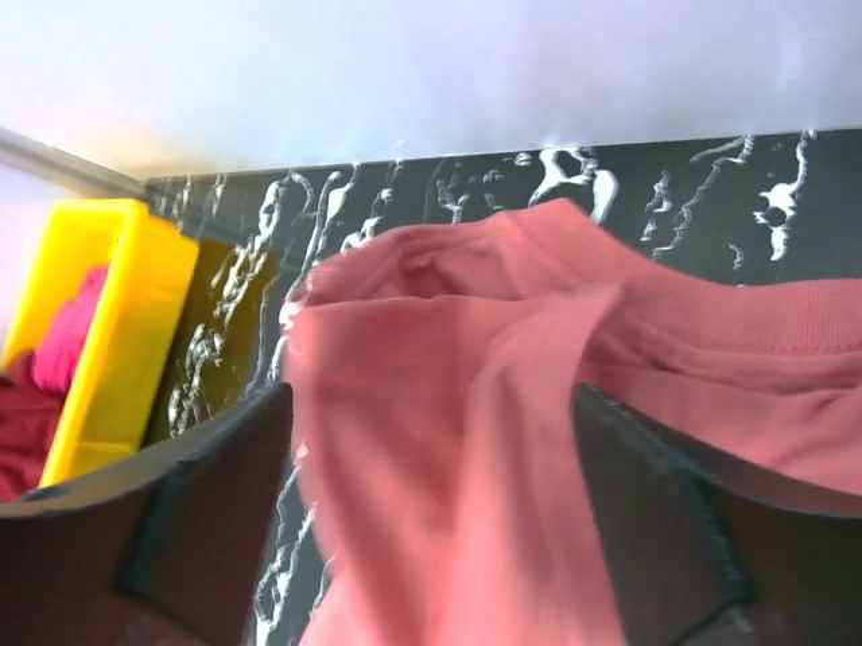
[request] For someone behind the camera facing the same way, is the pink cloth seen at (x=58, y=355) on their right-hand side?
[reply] no
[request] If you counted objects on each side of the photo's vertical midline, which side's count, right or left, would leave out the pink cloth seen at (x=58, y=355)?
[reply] right
